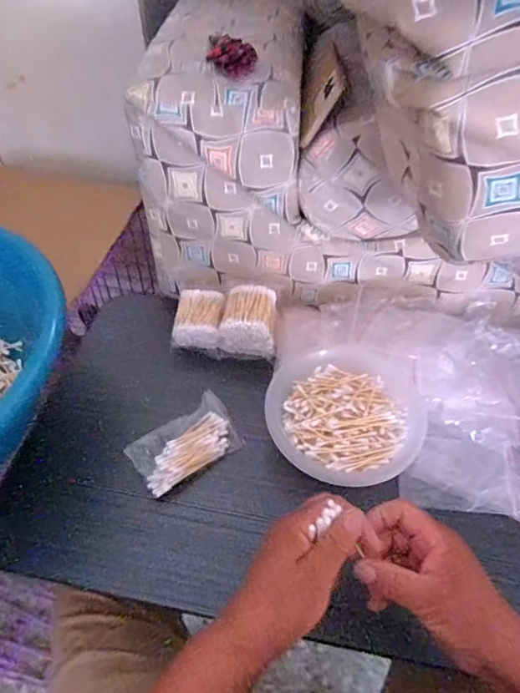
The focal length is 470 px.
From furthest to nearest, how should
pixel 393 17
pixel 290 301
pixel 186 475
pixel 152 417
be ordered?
pixel 290 301, pixel 152 417, pixel 186 475, pixel 393 17

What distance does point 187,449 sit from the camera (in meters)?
0.512

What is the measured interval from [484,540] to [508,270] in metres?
0.344

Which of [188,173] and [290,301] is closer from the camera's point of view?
[188,173]

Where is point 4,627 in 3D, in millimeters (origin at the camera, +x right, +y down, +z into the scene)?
(-450, 495, 822)

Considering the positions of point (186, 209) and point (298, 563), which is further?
point (186, 209)

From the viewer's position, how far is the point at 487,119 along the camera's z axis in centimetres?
32.6

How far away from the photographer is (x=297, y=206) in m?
0.556

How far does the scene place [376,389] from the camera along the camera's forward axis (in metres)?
0.541

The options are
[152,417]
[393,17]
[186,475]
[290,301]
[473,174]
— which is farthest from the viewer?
[290,301]

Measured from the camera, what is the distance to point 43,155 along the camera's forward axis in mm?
843

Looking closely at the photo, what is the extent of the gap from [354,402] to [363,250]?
0.206 m

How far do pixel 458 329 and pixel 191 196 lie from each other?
35.8 cm

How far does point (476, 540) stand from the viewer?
1.622ft

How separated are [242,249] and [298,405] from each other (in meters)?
0.222

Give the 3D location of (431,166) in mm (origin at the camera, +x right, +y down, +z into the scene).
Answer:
(139, -146, 379)

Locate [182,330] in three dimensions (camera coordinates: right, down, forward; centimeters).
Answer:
(-9.7, -2.0, 58.6)

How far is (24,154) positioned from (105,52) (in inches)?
9.49

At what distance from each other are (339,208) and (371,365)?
191mm

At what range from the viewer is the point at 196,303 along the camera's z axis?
60.9 centimetres

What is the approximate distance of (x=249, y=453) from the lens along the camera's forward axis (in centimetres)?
52.6

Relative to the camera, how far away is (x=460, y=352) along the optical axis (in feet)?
1.836

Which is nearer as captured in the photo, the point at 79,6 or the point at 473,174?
the point at 473,174
